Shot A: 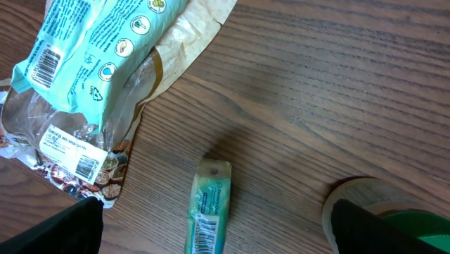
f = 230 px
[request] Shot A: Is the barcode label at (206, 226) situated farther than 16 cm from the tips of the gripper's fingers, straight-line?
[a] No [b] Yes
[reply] [a]
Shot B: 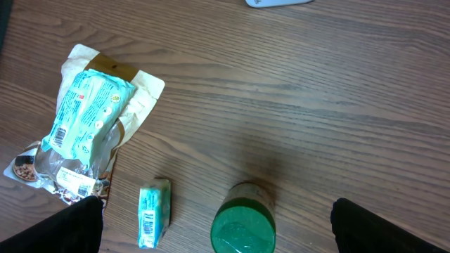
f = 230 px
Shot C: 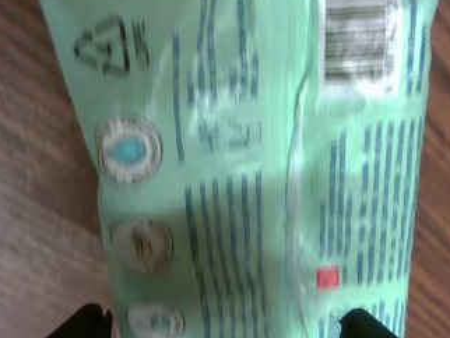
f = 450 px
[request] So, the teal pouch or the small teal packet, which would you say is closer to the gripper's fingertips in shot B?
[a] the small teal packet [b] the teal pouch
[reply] [a]
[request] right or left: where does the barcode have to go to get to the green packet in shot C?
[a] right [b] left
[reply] [b]
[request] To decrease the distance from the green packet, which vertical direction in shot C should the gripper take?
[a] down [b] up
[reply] [b]
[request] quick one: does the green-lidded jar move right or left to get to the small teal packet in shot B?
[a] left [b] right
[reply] [a]
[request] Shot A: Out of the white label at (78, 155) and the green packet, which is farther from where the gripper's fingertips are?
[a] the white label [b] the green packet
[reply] [a]
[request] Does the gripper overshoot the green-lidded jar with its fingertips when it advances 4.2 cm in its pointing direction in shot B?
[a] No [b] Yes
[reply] [a]
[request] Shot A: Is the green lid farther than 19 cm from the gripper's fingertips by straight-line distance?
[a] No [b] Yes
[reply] [a]
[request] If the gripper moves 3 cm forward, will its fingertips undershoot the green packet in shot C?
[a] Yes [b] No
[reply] [b]
